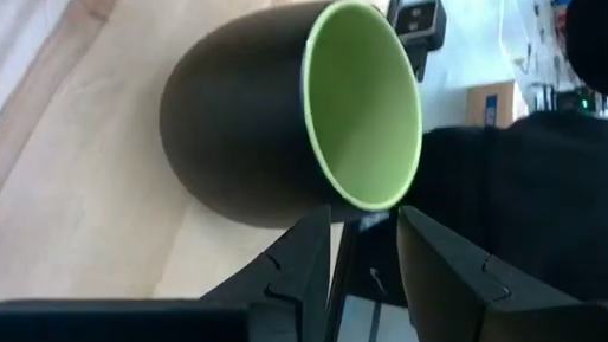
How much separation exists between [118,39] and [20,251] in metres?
0.105

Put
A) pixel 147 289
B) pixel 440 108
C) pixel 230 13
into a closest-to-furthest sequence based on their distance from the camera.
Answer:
1. pixel 147 289
2. pixel 230 13
3. pixel 440 108

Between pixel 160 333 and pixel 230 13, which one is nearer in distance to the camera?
pixel 160 333

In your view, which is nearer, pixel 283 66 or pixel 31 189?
pixel 283 66

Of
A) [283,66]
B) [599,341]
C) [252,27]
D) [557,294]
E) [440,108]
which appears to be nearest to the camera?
[599,341]

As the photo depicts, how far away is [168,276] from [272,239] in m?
0.077

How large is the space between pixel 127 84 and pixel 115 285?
0.099 meters

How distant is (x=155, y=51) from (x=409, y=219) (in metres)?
0.174

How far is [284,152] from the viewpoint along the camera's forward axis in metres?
0.138

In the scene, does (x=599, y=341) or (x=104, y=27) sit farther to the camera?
(x=104, y=27)

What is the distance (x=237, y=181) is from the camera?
16.0cm

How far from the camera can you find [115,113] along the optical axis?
0.637 feet

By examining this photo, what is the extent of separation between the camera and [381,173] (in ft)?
0.630

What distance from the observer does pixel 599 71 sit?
0.486m

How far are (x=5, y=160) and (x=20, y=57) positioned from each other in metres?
0.043

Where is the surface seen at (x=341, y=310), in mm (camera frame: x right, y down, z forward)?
(32, 119, 329)

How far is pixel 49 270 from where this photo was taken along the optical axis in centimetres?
17.3

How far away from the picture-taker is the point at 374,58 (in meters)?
0.184

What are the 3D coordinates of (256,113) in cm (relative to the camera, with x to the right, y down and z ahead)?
(-1.7, -2.1, 14.0)

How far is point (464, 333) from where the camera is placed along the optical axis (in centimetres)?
6.5

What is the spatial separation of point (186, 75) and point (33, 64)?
63 millimetres

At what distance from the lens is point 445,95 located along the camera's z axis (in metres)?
1.862

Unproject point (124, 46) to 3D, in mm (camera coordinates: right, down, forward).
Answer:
(-90, -63, 197)
